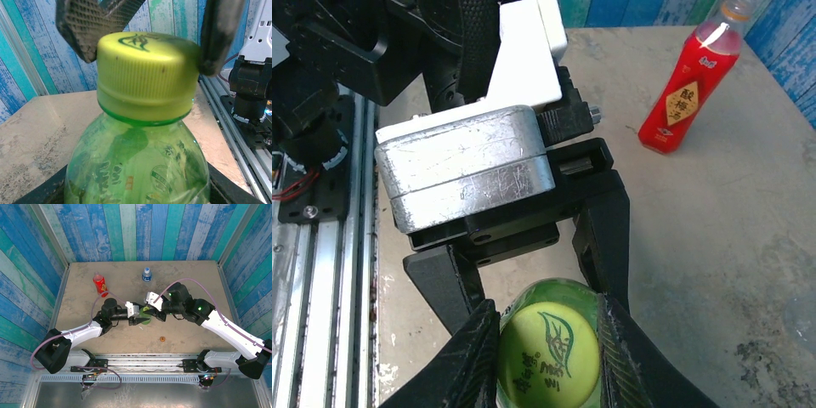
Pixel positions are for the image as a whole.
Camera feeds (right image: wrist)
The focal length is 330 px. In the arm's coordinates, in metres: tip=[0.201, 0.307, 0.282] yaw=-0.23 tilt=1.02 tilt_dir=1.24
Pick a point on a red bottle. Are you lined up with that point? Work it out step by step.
Red bottle: pixel (688, 88)
Spot straight below the gripper: (549, 315)
Offset right in the picture ≈ 0.194 m
Offset up in the picture ≈ 0.300 m
Picture right, in the arm's axes = (cos(yaw), sin(yaw)) = (cos(-0.23), sin(-0.23)) = (0.974, -0.228)
Picture up, in the arm's axes = (-sin(yaw), cos(yaw)) = (0.228, 0.974)
Move = offset right × picture right + offset up × picture up = 0.194 × (0.974, -0.228) + 0.300 × (0.228, 0.974) = (0.257, 0.248) m
Goal = tip + move = (0.201, 0.307) + (0.257, 0.248) = (0.458, 0.555) m
Distance to move = √(0.257² + 0.248²) = 0.357 m
Lined up (within 0.02 m)? 0.357 ≥ 0.02, so no
